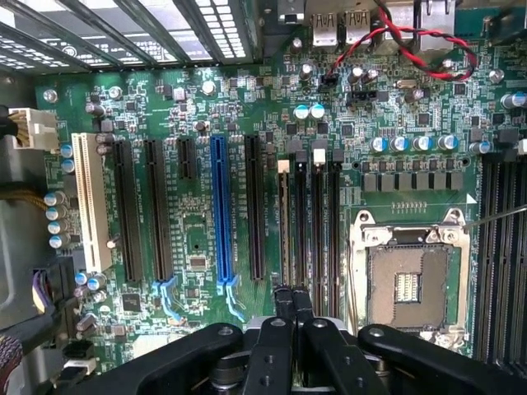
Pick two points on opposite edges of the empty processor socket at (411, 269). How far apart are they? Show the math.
Actual span ≈ 7.4 cm
Edges: (353, 269), (469, 270)
Apparent span = √((469 − 353)² + (270 − 269)²) = 116 px
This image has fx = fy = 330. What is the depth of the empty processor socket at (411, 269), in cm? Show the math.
Distance from the camera = focal length × actual span / apparent span = 330 × 7.4 / 116 = 21.1 cm
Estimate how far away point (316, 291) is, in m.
0.21
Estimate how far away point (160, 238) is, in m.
0.20
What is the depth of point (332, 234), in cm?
20.2
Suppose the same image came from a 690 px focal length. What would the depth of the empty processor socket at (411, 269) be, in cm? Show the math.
Distance from the camera = focal length × actual span / apparent span = 690 × 7.4 / 116 = 44.0 cm
